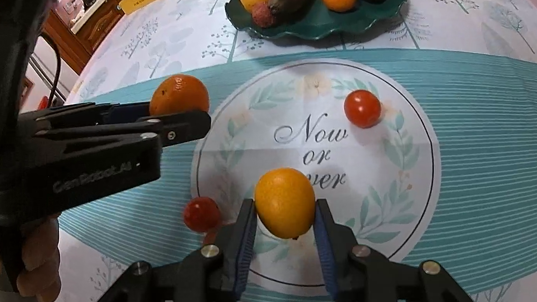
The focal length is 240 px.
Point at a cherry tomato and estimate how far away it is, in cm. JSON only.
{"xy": [362, 108], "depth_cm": 16.5}
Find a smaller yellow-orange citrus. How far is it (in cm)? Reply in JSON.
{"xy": [285, 202], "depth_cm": 10.8}
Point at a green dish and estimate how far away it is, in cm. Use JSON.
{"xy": [393, 4], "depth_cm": 22.3}
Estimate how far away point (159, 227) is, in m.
0.180
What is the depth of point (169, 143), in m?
0.122
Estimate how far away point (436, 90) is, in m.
0.181
